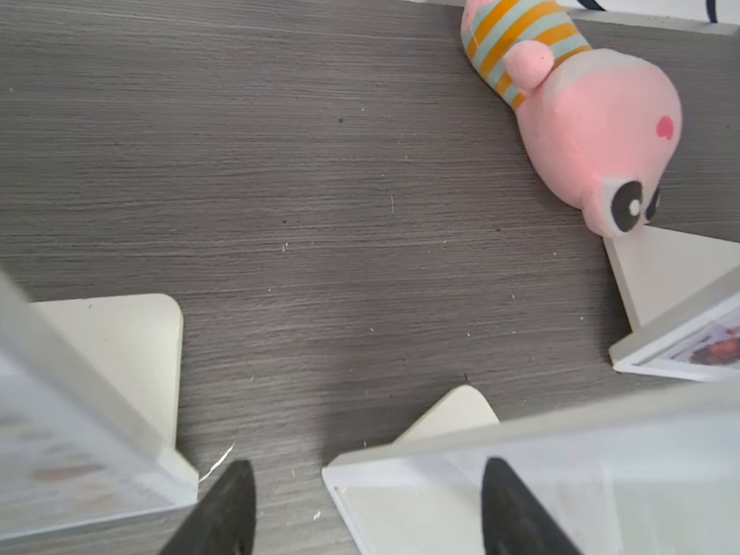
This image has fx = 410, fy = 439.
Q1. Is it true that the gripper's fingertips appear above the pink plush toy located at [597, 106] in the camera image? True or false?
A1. False.

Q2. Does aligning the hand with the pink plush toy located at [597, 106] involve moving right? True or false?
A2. True.

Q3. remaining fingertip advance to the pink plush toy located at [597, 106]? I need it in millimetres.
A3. 203 millimetres along the approach axis.

